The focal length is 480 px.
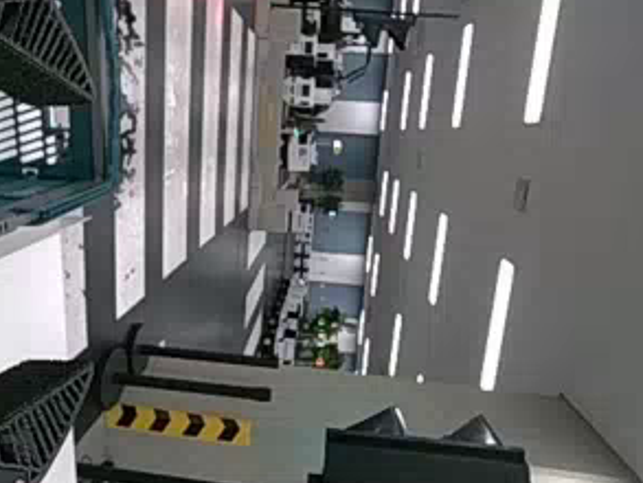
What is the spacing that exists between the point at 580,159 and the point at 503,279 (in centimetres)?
134.3

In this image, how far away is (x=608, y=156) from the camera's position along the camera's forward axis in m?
2.953

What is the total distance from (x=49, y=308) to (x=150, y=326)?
2.649m

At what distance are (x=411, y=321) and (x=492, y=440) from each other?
238.89 inches

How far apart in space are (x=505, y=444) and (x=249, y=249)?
4844 millimetres

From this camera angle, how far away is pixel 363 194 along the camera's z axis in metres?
12.222

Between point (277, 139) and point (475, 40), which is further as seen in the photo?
point (277, 139)

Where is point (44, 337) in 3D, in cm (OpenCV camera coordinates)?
(-36.3, 12.6, 59.0)

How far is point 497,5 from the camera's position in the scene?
512.7 cm

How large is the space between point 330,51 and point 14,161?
9.746 metres

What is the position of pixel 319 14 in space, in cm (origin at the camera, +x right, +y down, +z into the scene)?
(-5.5, -408.0, 848.4)

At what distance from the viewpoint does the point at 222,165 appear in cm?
479.8

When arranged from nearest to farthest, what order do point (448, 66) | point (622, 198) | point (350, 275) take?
point (622, 198) < point (448, 66) < point (350, 275)

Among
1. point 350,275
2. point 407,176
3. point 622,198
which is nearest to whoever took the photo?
point 622,198

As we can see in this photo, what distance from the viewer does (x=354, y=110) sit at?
12008mm

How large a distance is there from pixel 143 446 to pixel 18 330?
7.567 ft

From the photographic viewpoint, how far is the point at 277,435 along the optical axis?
249.1cm

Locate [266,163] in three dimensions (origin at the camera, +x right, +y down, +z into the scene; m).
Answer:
(-0.837, -1.170, 7.088)

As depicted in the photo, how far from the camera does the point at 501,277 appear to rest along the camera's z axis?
4305 mm

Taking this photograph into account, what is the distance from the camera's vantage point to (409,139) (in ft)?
31.383

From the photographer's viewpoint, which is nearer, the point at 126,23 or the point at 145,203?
the point at 126,23

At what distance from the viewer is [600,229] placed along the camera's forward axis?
9.756 ft

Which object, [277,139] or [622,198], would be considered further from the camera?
[277,139]
